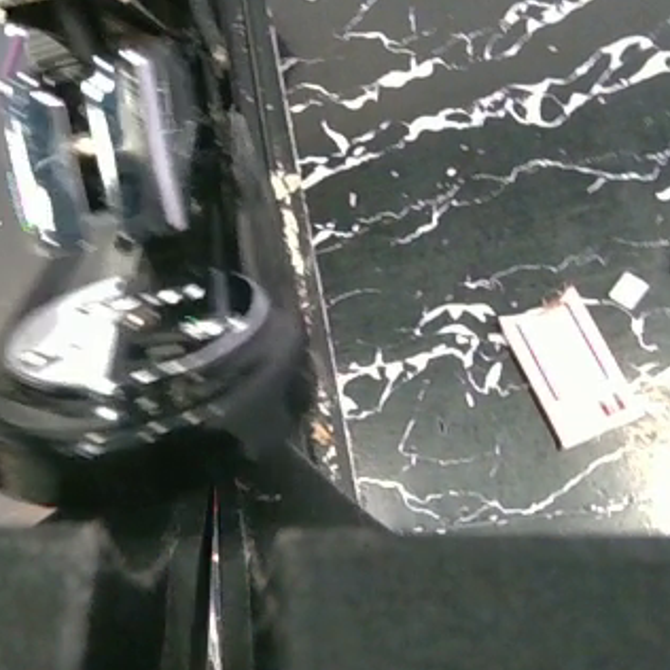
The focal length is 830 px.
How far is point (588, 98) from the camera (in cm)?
43.2
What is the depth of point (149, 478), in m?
0.09
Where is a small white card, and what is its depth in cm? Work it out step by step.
Position in the image: (560, 350)
Opposite edges: (542, 309), (605, 431)
Size in pixels = sqrt((605 - 542)^2 + (431 - 309)^2) = 137 px
Actual size: about 6.3 cm
Distance from the camera = focal length * actual size / size in pixels = 830 * 6.3 / 137 = 38.2 cm
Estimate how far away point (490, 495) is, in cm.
39.9
